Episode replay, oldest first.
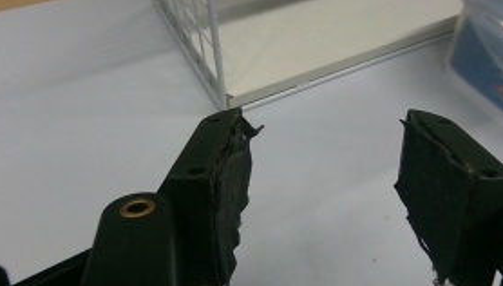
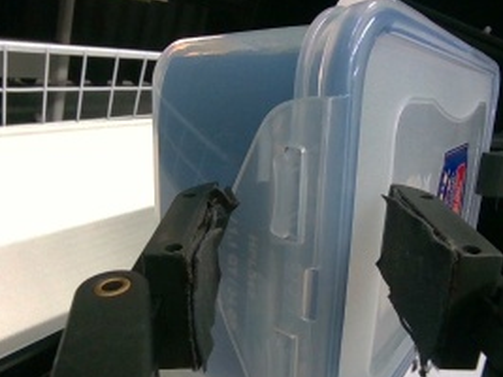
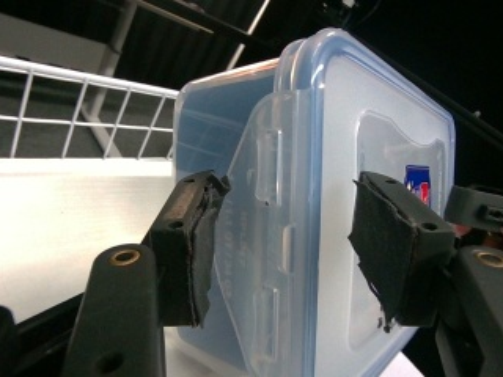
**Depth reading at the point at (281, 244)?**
The depth is 9.9 cm.

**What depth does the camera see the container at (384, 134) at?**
About 16.5 cm from the camera.

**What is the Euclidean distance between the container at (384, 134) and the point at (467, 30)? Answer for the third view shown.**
About 118.0 cm.

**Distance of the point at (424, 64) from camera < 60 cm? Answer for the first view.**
Yep.

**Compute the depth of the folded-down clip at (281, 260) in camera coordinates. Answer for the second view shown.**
It's 10.0 cm away.

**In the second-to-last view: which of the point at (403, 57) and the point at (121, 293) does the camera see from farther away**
The more distant is the point at (403, 57).

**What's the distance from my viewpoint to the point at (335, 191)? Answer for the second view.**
The depth is 9.2 cm.

